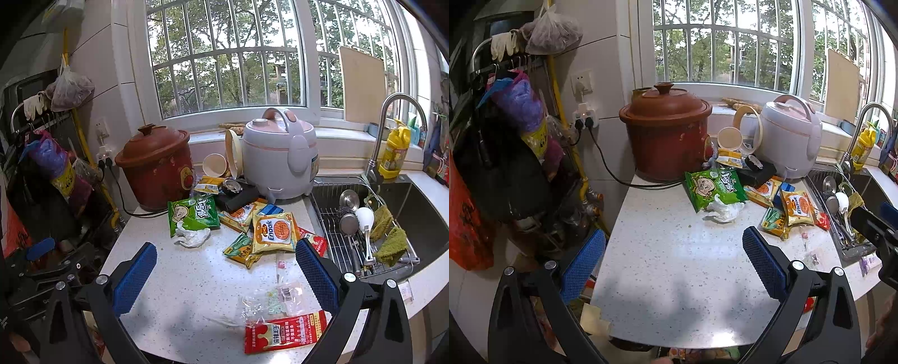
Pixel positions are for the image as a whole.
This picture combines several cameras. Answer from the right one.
Does the green snack bag @ <714, 188> lie farther from the camera than the white speckled counter @ <673, 258>? Write 1 for yes and 0 for no.

1

Is it more than 20 centimetres from the camera to the yellow Enaak packet @ <799, 207>? Write 1 for yes and 0 for no.

1

depth from camera for the brown clay pot @ <666, 131>
In centimetres, please. Digits only.

35.5

What's the depth to the pale rice cooker @ <790, 140>? In centimetres, please. Digits only.

35.1

Does the camera see the surface at <559, 100> at a greater distance than the crumpled white tissue @ <722, 210>? Write 1 for yes and 0 for no.

1

